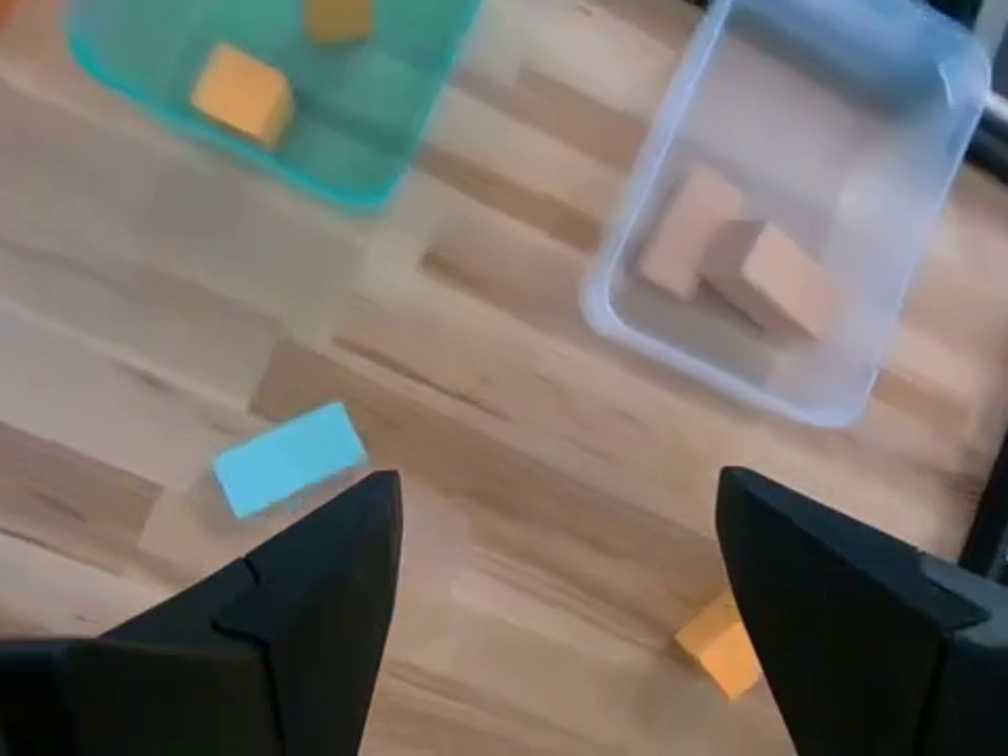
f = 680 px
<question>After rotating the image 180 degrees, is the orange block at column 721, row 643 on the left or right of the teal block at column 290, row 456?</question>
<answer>left</answer>
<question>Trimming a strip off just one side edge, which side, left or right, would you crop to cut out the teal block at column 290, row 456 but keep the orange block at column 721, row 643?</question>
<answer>left</answer>
